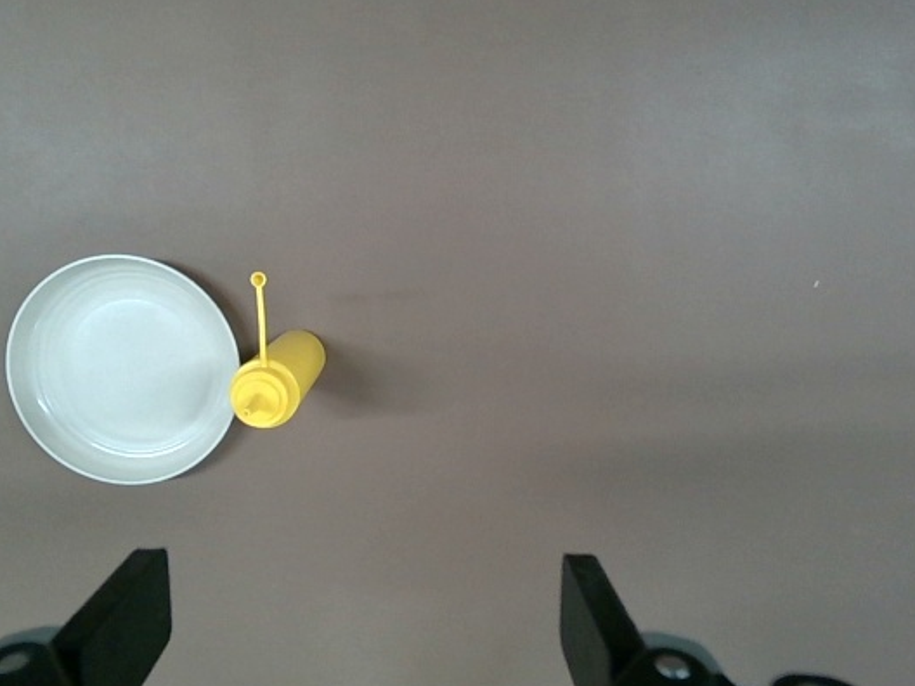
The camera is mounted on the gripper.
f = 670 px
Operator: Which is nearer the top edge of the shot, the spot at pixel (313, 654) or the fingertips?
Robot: the fingertips
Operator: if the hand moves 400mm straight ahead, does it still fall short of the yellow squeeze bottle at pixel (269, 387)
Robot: no
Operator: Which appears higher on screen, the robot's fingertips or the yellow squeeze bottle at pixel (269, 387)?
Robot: the yellow squeeze bottle at pixel (269, 387)
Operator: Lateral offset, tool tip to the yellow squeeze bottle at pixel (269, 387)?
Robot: left: 8cm
